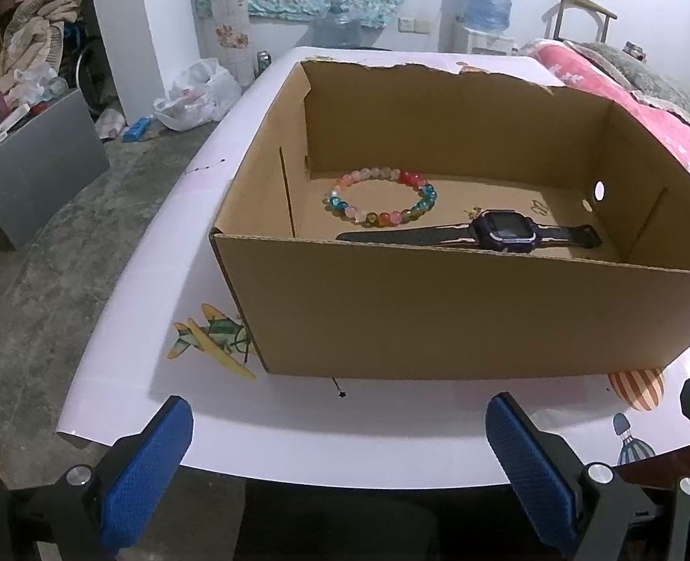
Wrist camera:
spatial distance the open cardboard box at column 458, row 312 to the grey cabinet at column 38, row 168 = 148.5 cm
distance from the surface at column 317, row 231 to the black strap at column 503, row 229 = 14.5 cm
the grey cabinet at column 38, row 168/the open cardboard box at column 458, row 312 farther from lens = the grey cabinet
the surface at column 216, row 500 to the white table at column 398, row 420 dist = 56.3 cm
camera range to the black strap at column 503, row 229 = 26.4 cm
